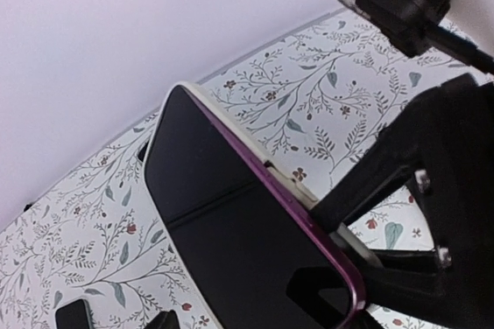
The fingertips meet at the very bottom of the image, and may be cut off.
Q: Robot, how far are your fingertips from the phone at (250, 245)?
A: ~3.7 cm
